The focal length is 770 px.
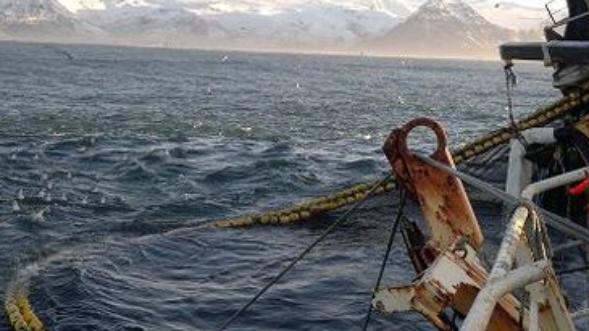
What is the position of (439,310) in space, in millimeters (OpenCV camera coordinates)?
(1212, 1211, 6370)

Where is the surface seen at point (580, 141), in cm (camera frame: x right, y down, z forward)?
(496, -42, 1315)

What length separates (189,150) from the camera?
34.3 meters

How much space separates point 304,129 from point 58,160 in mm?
16789

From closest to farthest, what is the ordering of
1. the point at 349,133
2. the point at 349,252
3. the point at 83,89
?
the point at 349,252 < the point at 349,133 < the point at 83,89

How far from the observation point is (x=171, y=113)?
51071 mm

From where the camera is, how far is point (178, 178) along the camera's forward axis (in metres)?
28.1

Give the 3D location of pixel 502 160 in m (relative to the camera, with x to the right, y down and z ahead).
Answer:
(6.53, -0.15, 23.85)

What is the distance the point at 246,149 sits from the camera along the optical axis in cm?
3544

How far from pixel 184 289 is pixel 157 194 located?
33.0 ft

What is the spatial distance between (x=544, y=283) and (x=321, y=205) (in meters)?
16.9

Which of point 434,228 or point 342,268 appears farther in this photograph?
point 342,268

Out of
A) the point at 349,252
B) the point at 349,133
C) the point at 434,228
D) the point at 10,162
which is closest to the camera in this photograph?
the point at 434,228

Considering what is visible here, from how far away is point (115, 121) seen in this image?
44502 millimetres

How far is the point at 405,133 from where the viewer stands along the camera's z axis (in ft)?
23.0

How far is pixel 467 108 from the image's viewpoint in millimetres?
67718

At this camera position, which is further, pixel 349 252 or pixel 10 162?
pixel 10 162

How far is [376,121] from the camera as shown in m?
51.0

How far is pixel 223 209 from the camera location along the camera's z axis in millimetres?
23551

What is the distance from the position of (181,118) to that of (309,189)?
2273cm

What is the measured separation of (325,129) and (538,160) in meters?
28.9

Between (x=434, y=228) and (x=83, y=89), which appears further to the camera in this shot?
(x=83, y=89)

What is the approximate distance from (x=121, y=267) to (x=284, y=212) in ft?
18.5
